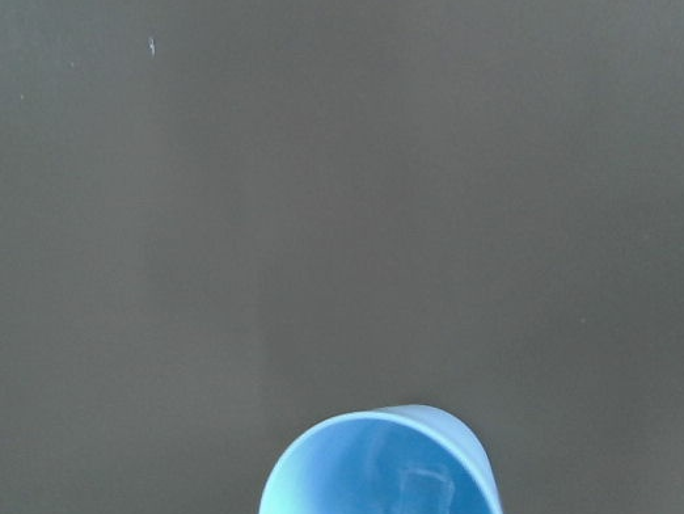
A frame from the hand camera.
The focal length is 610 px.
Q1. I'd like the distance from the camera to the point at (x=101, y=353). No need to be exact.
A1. About 309 mm

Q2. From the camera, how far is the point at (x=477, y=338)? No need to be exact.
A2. About 257 mm

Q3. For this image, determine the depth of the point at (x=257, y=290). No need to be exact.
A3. About 287 mm

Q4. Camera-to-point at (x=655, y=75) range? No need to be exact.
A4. About 244 mm

